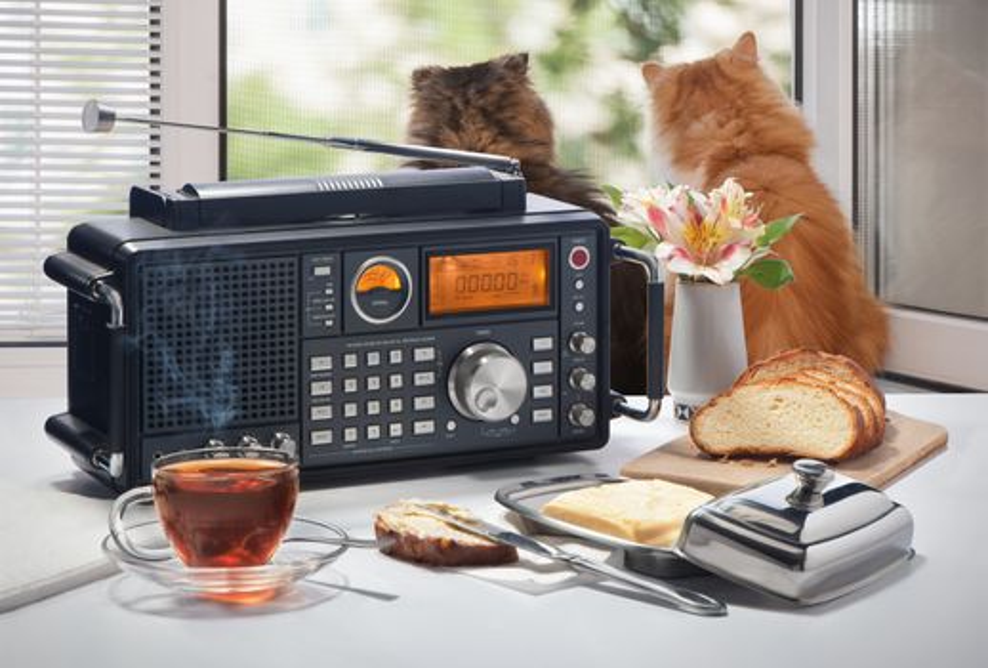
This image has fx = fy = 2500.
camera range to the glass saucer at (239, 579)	1.47 metres
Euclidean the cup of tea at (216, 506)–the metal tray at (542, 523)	0.23 metres
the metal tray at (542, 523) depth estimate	1.59 metres
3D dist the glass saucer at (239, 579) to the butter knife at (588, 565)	0.21 metres
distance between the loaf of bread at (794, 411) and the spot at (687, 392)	0.18 metres
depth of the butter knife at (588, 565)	1.51 metres
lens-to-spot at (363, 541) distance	1.59 metres
